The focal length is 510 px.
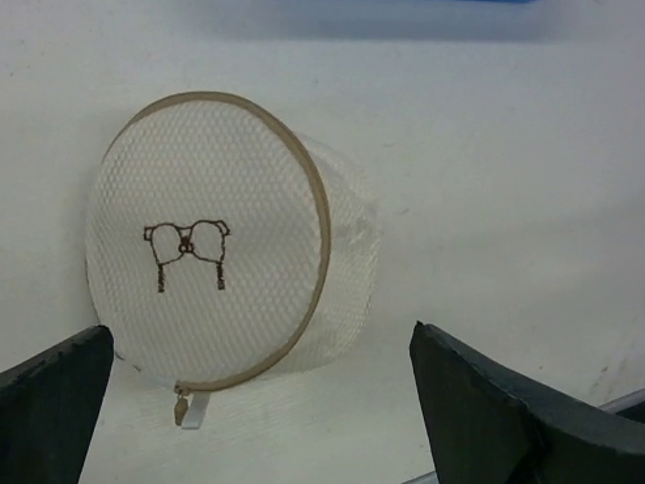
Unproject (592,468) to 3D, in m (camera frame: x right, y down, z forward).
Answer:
(0.034, 0.029, 0.066)

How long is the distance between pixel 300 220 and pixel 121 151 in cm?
11.1

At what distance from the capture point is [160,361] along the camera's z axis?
279 millimetres

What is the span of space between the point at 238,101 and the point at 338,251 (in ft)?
0.318

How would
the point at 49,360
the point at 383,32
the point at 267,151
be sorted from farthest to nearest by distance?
1. the point at 383,32
2. the point at 267,151
3. the point at 49,360

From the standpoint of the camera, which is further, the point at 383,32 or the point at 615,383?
the point at 615,383

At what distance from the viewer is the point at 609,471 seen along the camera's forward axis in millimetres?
62

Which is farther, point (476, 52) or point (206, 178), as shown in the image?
point (476, 52)

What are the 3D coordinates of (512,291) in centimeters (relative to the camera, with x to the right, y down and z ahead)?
(17.4, 4.5, 47.8)

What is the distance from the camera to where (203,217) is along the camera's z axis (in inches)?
10.52

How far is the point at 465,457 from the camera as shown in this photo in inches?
4.26

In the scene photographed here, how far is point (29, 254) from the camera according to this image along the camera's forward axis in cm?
31.9

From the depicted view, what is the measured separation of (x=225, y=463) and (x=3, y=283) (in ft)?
0.628

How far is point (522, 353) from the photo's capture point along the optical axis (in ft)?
1.550

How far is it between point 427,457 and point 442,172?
24.5 centimetres

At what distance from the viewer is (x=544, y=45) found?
1.786 feet

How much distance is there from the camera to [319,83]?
0.427 m

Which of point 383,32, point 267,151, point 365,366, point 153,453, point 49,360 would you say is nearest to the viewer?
point 49,360

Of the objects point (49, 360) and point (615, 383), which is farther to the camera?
point (615, 383)

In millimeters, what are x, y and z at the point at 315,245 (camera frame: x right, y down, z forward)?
(-4, 2, 255)

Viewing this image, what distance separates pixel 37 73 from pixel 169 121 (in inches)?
5.50

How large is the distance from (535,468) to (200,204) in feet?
0.717

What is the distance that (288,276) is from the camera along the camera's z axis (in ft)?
0.852
